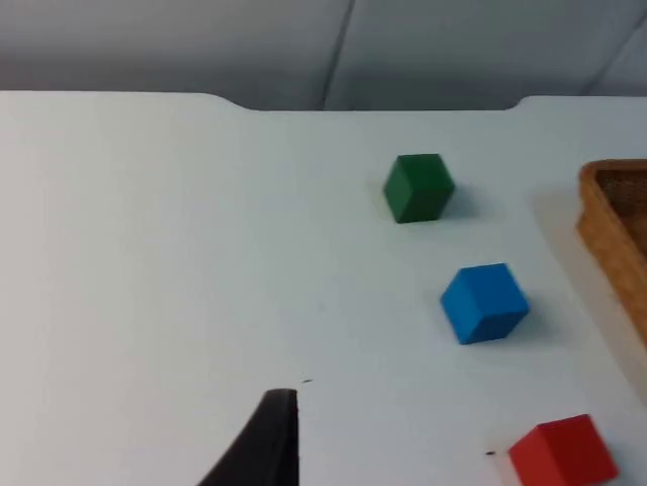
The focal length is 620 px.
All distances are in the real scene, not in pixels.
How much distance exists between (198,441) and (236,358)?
0.240ft

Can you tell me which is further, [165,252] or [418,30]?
[418,30]

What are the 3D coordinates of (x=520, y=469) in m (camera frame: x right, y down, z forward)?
(0.149, 0.166, 0.484)

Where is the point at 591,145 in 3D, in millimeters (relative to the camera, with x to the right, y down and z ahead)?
(343, -141, 812)

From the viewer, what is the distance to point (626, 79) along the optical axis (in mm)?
936

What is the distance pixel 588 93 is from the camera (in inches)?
37.13

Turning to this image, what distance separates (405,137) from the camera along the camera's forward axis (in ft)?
2.405

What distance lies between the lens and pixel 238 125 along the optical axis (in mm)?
676

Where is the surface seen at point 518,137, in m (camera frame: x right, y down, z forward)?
(0.240, -0.147, 0.785)

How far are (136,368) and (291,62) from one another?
44.0 centimetres

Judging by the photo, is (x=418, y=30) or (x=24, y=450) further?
(x=418, y=30)

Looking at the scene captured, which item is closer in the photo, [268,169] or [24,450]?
[24,450]

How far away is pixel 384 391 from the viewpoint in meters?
0.510

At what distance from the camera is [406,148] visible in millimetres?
720

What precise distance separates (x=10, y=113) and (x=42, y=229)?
154mm

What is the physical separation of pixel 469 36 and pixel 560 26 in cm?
12.9

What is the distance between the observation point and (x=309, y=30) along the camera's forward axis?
2.391 feet

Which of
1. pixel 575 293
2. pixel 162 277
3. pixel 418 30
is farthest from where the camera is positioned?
pixel 418 30

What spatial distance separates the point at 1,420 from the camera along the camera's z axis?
1.393ft

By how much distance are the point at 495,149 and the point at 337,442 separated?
0.442m

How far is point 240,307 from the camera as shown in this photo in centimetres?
52.8

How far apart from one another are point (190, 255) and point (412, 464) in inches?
10.06

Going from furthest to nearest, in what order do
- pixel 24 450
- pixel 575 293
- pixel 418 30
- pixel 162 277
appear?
pixel 418 30, pixel 575 293, pixel 162 277, pixel 24 450
